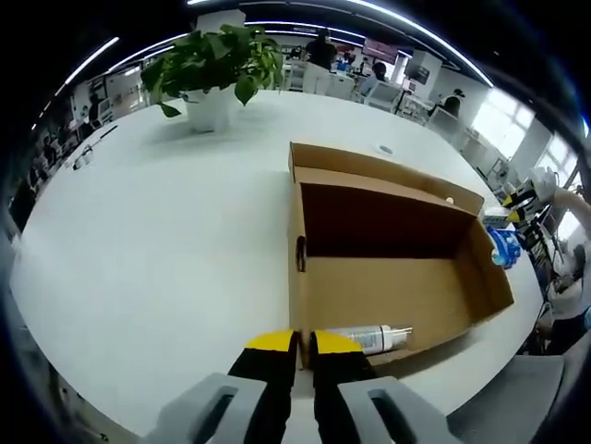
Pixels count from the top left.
Q: What's the length of the vector from the surface at x=319, y=82 to the surface at x=379, y=203?
A: 271.9 cm
Q: How much farther off is the surface at x=319, y=82 than the surface at x=379, y=203?
A: 177.1 cm
Q: Give the range difference of the surface at x=276, y=154 relative to the surface at x=297, y=151.
A: 6.8 cm
